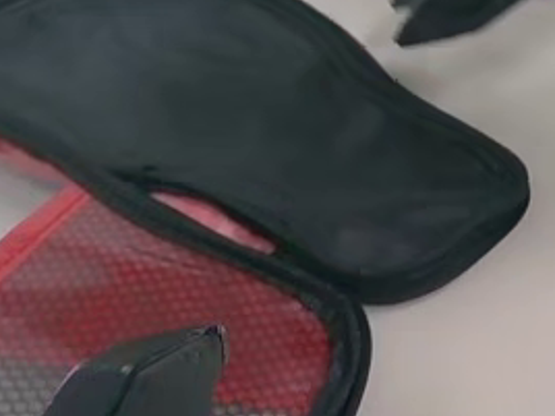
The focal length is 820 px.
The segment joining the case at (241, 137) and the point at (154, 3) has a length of 13 cm.
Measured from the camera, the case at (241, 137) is 33 cm away.
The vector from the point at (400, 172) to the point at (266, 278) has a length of 8 cm.
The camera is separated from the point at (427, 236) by 29 cm.
